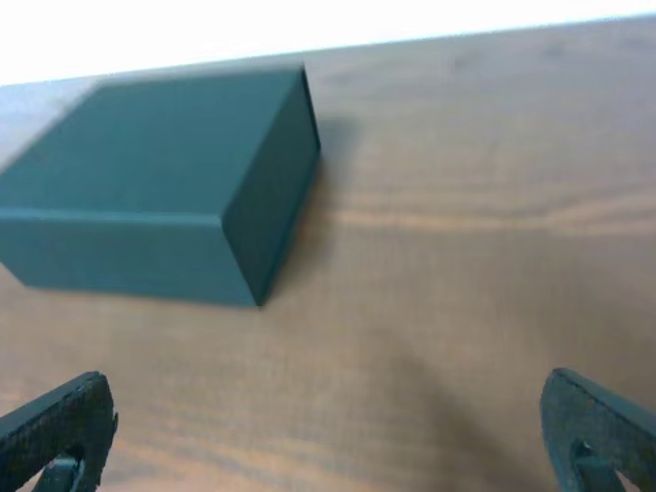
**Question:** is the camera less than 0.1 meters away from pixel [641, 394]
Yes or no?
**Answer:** no

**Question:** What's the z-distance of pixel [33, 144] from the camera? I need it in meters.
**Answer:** It's about 0.334 meters away.

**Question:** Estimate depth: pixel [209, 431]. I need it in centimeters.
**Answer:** 24.1 centimeters or so.

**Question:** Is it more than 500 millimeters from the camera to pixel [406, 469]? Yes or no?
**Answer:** no

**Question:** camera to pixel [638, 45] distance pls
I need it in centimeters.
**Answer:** Approximately 44.7 centimeters.

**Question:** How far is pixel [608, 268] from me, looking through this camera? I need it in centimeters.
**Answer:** Approximately 27.1 centimeters.

